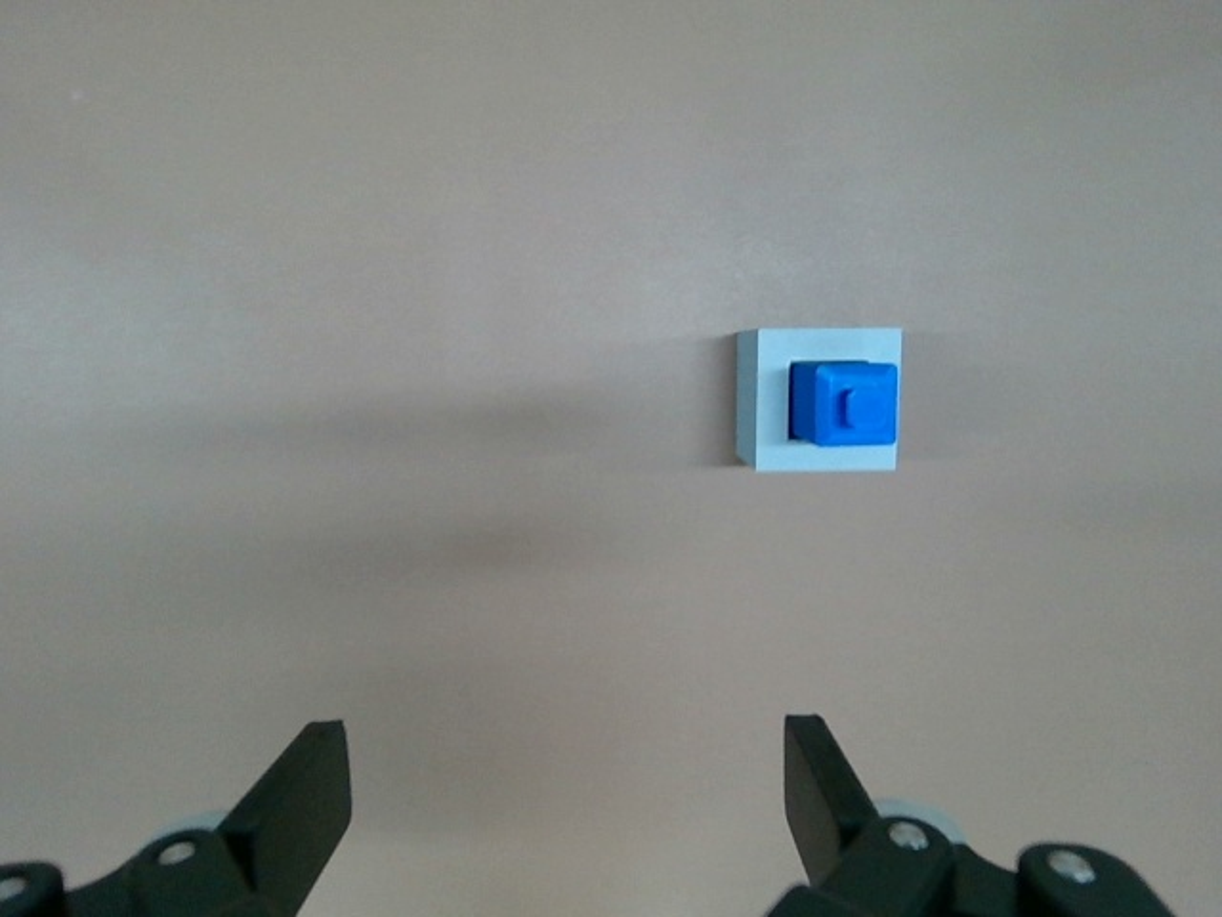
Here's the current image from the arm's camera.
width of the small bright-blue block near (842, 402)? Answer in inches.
2.5 in

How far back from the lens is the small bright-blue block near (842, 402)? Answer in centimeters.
40.4 cm

